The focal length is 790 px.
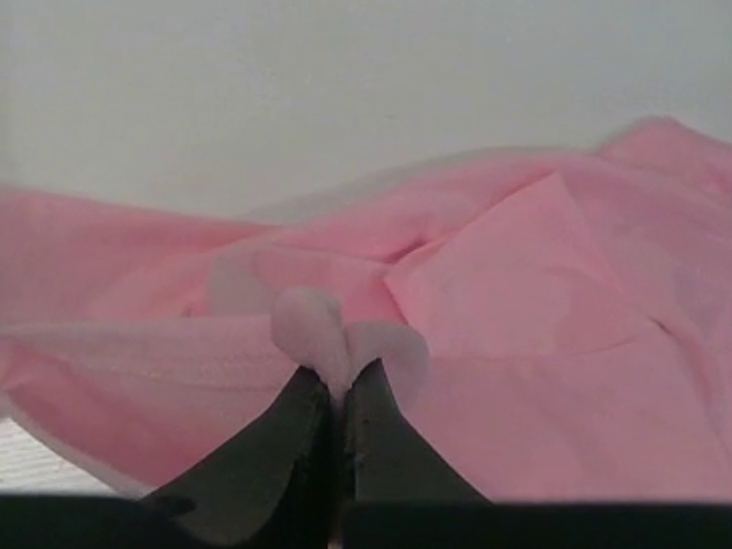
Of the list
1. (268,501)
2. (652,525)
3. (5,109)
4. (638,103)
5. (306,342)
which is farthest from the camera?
(638,103)

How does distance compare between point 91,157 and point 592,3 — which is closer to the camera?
point 91,157

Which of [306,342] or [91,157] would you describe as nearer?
[306,342]

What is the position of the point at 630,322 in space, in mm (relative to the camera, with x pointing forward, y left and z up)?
(521, -175, -32)

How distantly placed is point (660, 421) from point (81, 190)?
0.387 m

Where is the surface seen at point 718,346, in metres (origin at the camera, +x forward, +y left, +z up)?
(0.537, -0.242, -0.050)

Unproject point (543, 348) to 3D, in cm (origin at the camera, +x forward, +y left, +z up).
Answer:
(50.2, -11.3, -4.7)

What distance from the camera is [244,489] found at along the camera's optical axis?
8.0cm

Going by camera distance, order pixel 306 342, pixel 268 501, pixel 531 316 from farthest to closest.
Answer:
pixel 531 316 → pixel 306 342 → pixel 268 501

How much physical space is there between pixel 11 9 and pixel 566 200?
364 millimetres

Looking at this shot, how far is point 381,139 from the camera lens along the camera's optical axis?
1.659ft

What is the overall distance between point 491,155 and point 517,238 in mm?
58

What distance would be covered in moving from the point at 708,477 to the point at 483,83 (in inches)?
11.81

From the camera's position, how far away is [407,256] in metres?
0.482

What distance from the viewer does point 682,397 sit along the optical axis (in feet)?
1.702

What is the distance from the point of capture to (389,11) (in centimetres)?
52.7

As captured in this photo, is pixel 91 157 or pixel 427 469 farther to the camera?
pixel 91 157

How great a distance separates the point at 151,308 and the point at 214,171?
0.317ft

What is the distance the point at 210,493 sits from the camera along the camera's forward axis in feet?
0.259

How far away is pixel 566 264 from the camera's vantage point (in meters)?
0.519

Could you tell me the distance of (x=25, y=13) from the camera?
46.6 centimetres

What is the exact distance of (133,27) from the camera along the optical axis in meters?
0.480

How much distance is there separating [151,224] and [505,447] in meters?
0.249
